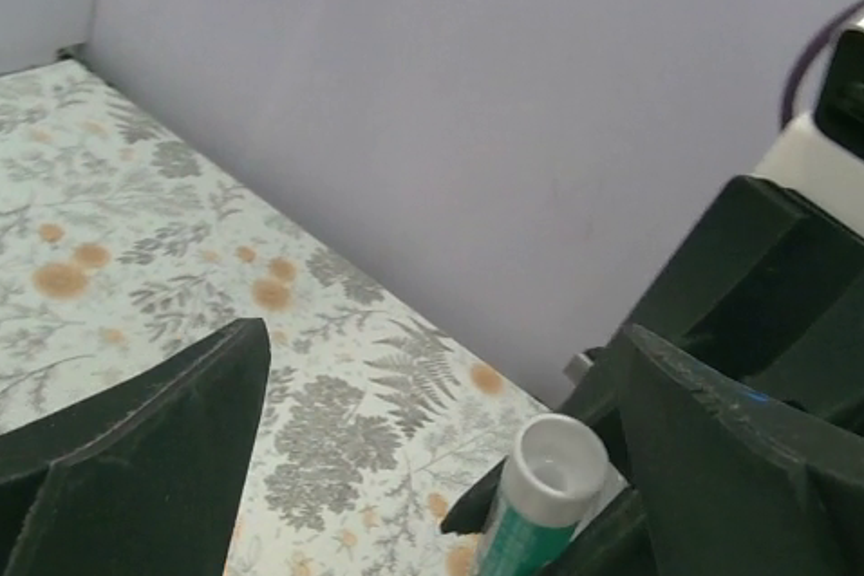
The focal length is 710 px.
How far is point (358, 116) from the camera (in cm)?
73.8
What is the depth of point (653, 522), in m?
0.120
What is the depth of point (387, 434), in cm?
62.8
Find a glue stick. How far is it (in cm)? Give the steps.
Position in the image: (554, 475)
Edge pixels: (494, 503), (570, 541)
Size in pixels = √((570 - 494)² + (541 - 503)²) = 85 px
Actual size ≈ 1.8 cm
Distance from the camera = focal length · actual size / size in pixels = 710 · 1.8 / 85 = 15.0 cm
